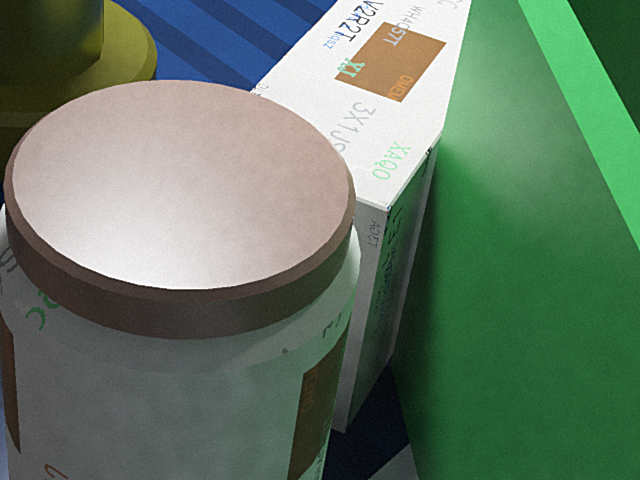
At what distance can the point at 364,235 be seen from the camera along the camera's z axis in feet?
1.210

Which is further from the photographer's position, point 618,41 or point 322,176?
point 618,41

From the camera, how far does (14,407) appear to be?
1.008ft

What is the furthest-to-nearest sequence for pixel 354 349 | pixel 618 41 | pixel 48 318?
pixel 354 349 → pixel 618 41 → pixel 48 318

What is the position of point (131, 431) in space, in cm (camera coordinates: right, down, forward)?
(-4.3, 4.3, 28.3)

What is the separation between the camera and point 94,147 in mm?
294

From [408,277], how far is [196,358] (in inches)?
6.60

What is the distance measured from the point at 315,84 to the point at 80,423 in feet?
0.516

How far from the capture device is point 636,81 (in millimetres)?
364

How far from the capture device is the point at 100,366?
0.272 m

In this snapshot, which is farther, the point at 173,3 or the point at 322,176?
the point at 173,3

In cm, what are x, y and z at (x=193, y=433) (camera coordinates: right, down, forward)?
(-2.9, 4.4, 28.4)

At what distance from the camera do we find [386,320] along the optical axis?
16.52 inches

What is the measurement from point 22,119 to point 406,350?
0.571 ft

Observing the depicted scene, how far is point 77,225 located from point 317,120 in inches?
5.17

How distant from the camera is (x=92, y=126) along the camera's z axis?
0.300 m

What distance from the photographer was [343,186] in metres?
0.294

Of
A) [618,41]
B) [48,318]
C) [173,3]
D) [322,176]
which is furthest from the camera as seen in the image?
[173,3]

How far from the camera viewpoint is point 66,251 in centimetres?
26.6

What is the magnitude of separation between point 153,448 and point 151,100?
0.086 metres

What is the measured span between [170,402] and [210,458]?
0.023m

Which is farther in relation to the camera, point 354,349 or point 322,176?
point 354,349

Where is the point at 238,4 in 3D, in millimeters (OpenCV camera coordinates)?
(-41, -118, 627)
